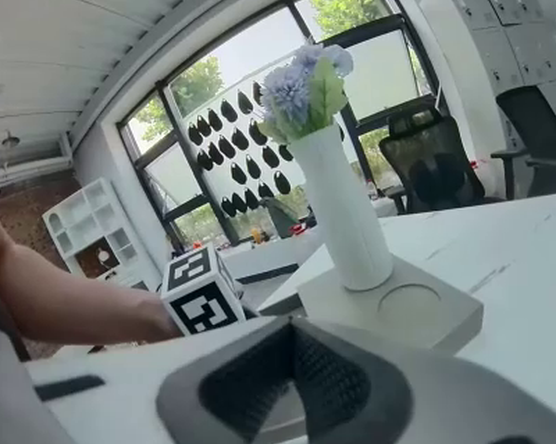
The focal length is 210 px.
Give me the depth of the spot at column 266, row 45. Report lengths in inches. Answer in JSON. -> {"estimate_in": 67.8}
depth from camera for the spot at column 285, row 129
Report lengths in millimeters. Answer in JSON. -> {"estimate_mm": 242}
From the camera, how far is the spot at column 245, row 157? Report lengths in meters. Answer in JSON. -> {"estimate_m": 2.187}
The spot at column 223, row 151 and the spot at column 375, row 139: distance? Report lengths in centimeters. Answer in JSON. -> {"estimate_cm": 160.2}
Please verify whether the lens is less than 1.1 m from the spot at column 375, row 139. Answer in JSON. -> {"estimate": false}
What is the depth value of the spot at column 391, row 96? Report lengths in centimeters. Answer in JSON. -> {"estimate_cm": 162.0}
